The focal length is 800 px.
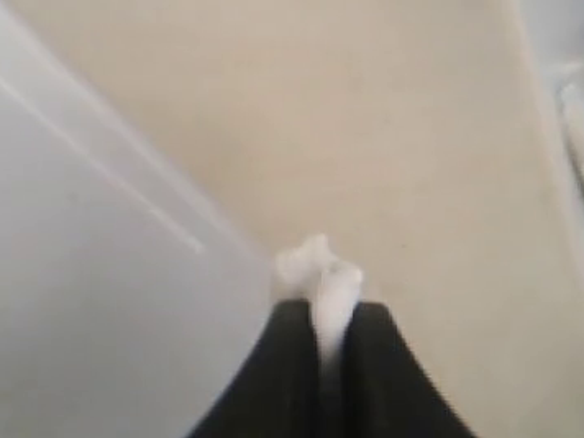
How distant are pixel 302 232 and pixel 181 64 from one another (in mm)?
101

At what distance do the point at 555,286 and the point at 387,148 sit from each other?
0.291 meters

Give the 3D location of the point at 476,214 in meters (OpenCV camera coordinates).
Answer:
(0.132, -0.003, 0.573)

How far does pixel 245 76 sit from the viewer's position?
368 millimetres

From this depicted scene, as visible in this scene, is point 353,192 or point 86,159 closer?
point 86,159

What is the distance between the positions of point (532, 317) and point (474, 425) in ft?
0.511

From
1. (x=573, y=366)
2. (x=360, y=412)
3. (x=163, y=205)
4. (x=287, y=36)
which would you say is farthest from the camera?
(x=573, y=366)

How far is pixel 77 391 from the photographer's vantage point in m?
0.260

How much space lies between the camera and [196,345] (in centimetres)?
30.7

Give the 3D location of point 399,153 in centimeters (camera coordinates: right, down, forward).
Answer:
(6.6, -4.0, 48.8)

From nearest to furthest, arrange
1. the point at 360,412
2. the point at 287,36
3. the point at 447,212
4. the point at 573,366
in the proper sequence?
the point at 360,412 → the point at 287,36 → the point at 447,212 → the point at 573,366

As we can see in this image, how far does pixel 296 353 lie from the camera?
100mm

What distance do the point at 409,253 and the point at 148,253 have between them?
0.214m

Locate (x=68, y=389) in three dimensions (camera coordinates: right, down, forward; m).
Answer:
(-0.068, 0.051, 0.257)

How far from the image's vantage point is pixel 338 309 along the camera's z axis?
0.112 metres

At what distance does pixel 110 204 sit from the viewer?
0.284 metres

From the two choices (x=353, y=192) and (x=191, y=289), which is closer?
(x=191, y=289)

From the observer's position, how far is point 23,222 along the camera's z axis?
253 mm

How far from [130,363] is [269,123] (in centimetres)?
14.1

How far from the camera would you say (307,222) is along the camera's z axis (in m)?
0.388

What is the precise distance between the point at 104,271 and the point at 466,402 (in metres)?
0.292

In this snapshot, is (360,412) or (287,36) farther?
(287,36)

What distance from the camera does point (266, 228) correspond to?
14.15 inches
